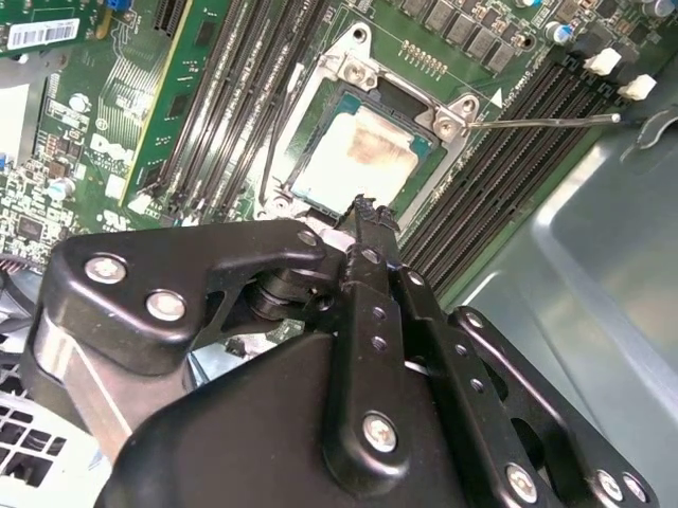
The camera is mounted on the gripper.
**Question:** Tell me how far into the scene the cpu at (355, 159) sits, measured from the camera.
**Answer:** 0.189 meters

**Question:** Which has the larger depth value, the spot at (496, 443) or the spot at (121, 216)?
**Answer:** the spot at (121, 216)

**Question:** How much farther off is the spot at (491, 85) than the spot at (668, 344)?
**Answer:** 0.046 meters

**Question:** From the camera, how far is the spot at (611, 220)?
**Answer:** 0.174 meters

